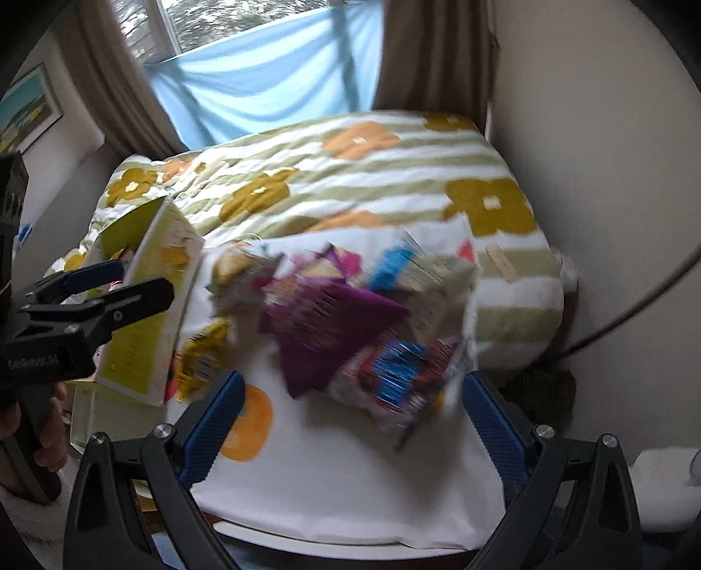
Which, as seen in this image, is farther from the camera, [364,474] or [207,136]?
[207,136]

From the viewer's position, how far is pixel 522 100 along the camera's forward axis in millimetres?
646

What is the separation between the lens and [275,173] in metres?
0.830

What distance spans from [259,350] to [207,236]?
22.98 inches

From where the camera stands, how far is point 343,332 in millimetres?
246

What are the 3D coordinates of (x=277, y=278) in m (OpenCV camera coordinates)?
(-0.090, -0.025, 0.311)

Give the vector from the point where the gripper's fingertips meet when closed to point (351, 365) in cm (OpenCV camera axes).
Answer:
(-0.2, 2.3, 11.1)

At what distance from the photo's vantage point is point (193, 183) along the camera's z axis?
36.04 inches

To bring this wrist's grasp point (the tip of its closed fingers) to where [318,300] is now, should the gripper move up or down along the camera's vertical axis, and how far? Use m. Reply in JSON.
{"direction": "up", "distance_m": 0.036}

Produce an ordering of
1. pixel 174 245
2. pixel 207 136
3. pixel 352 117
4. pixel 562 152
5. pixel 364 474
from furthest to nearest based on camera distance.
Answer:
pixel 207 136 > pixel 352 117 > pixel 562 152 > pixel 174 245 > pixel 364 474

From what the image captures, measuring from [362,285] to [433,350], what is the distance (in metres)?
0.109

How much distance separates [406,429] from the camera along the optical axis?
18.8 cm

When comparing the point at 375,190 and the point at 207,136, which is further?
the point at 207,136

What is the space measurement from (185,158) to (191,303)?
119.4 centimetres

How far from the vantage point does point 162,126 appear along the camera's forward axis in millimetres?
1013

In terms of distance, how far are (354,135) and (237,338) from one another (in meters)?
0.878

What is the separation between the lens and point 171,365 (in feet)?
1.031

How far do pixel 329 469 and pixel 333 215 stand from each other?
0.592 meters

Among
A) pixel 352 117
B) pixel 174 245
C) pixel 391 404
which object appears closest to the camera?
pixel 391 404

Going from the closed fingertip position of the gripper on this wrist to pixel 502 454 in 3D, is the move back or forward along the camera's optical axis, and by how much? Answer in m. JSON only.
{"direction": "back", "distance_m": 0.056}

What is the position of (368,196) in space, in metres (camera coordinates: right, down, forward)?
(0.042, -0.282, 0.705)

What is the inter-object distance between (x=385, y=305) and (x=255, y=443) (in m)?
0.210

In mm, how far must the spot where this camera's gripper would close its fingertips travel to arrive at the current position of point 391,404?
85

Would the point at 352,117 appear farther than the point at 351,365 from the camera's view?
Yes

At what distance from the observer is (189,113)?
1069mm

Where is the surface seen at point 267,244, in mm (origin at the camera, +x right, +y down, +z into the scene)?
(-137, -89, 414)

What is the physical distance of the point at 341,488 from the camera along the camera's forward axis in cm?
22.6
